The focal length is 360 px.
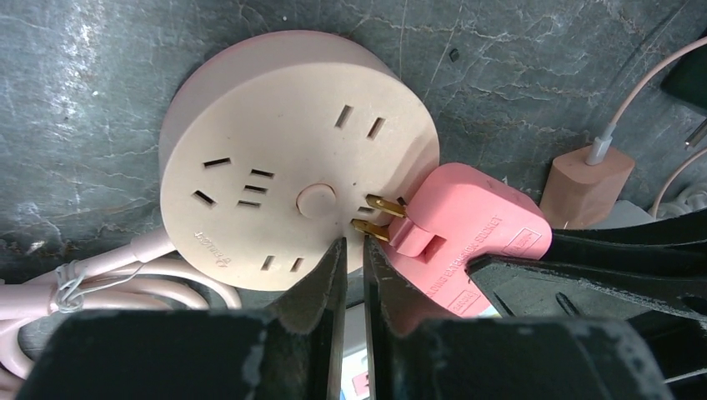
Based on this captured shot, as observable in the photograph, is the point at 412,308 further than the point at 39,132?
No

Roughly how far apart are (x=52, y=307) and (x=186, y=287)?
0.164ft

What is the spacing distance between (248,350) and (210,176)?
8.8 cm

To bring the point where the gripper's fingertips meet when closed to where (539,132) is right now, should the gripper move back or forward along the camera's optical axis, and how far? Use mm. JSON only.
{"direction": "forward", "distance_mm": 49}

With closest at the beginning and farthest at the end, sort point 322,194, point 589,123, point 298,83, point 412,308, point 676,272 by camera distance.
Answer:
point 412,308, point 298,83, point 322,194, point 676,272, point 589,123

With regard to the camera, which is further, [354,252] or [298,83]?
[354,252]

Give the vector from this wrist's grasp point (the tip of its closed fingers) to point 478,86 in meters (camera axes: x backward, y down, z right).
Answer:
(-0.014, -0.071, 0.056)

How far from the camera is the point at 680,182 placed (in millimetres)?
303

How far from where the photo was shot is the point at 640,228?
0.544ft

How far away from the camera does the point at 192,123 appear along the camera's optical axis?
3.88 inches

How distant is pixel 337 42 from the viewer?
4.60 inches

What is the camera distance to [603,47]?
176 millimetres

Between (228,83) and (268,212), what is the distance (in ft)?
0.146

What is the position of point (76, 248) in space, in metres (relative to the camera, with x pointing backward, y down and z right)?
(-0.141, 0.019, -0.111)

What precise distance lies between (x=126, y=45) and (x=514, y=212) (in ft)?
0.453

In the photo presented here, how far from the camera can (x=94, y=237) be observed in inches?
5.55

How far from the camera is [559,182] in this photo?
212 mm

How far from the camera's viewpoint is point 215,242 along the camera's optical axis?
12.6 centimetres

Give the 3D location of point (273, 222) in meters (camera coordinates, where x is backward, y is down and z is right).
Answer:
(-0.128, 0.007, -0.031)

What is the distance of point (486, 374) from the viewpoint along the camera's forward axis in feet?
0.100

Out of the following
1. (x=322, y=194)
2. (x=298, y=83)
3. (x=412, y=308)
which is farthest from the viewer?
(x=322, y=194)

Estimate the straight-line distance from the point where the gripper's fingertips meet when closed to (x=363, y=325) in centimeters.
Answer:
9.4

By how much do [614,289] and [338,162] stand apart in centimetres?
11.5

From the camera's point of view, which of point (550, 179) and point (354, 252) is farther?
point (550, 179)

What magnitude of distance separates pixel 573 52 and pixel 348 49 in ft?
0.399

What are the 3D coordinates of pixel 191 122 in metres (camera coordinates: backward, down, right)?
(-0.099, -0.022, -0.046)

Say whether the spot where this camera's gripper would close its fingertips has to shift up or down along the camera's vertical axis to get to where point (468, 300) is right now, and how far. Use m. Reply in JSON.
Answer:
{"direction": "down", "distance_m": 0.025}
